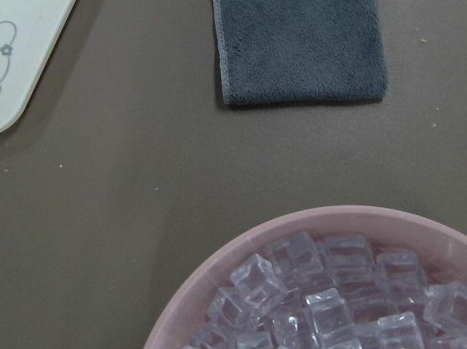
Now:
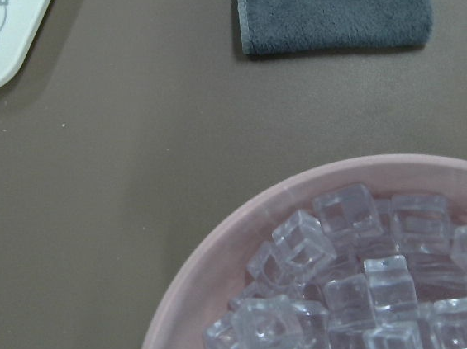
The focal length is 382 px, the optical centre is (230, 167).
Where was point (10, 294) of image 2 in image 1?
[9, 323]
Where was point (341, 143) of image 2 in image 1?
[310, 184]
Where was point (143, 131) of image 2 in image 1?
[134, 172]
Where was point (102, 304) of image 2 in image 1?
[94, 331]
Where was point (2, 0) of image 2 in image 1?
[6, 50]
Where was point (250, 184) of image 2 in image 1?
[230, 221]
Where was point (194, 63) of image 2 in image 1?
[181, 112]
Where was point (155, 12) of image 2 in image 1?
[146, 65]
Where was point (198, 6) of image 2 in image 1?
[185, 60]
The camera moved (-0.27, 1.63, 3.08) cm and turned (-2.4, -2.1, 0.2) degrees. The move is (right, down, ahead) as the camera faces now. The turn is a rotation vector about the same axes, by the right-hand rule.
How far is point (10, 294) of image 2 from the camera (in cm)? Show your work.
Same point in image 1: (9, 323)
Lens distortion: small
With the camera's turn undone = (9, 323) rotated by (2.4, 2.1, -0.2) degrees = (31, 302)
Disparity in x = 31 − 10 = 21 px
Pixels from centre = 31 − 230 = -199 px
Depth = (focal length × move right − pixels from centre × move ahead) / disparity = (382 × (-0.27) − (-199) × 3.08) / 21 = (-103.14 − (-612.92)) / 21 = 509.78 / 21 = 24.3 cm
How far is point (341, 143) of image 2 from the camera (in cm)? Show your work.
Same point in image 1: (310, 184)
Lens distortion: small
With the camera's turn undone = (310, 184) rotated by (2.4, 2.1, -0.2) degrees = (325, 168)
Disparity in y = 168 − 143 = 25 px
Pixels from centre = 168 − 167 = 1 px
Depth = (focal length × move down − pixels from centre × move ahead) / disparity = (382 × 1.63 − 1 × 3.08) / 25 = (622.66 − 3.08) / 25 = 619.58 / 25 = 24.8 cm
